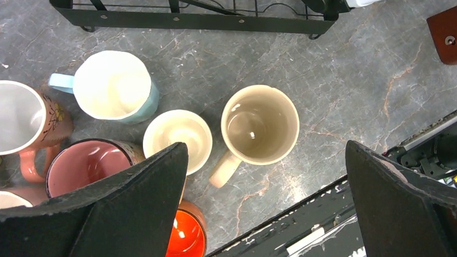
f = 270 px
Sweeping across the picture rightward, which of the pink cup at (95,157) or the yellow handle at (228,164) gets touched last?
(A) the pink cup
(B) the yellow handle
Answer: (B)
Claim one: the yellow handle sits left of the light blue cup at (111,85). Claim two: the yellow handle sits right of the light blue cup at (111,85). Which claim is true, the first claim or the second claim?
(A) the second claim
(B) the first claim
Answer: (A)
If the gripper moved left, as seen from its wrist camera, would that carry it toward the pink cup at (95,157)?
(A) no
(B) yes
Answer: (B)
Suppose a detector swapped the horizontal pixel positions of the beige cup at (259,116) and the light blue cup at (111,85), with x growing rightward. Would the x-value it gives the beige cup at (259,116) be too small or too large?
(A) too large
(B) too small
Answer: (B)
